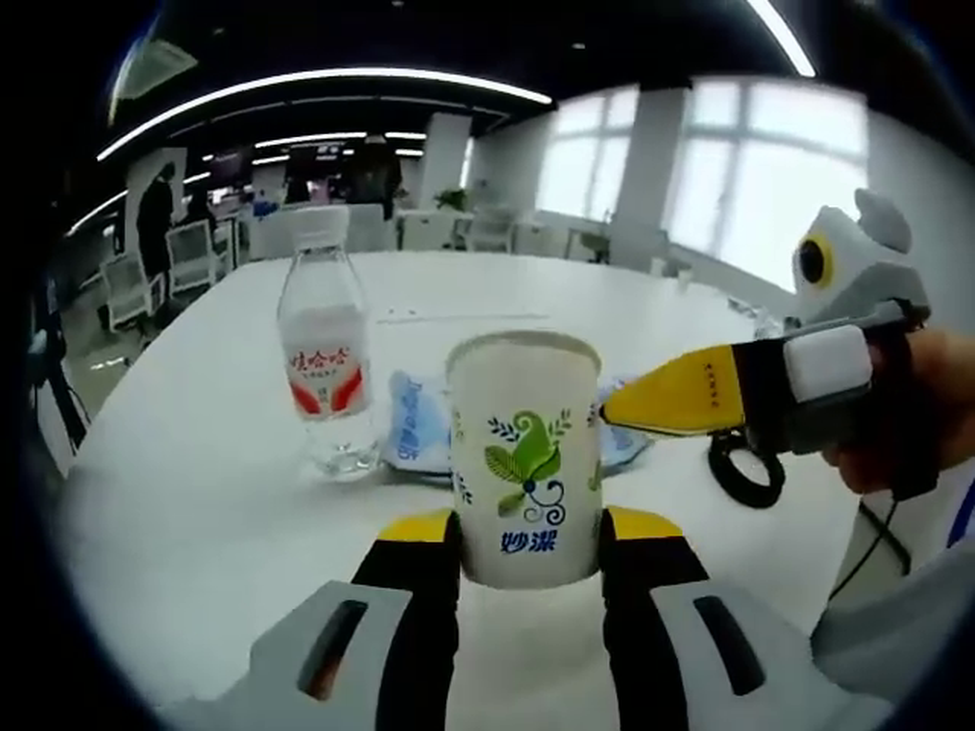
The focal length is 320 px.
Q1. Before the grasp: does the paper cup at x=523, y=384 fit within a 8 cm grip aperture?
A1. yes

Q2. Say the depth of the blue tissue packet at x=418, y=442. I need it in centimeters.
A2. 23.8 cm

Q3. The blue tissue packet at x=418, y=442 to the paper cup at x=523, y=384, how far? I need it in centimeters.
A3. 17.1 cm

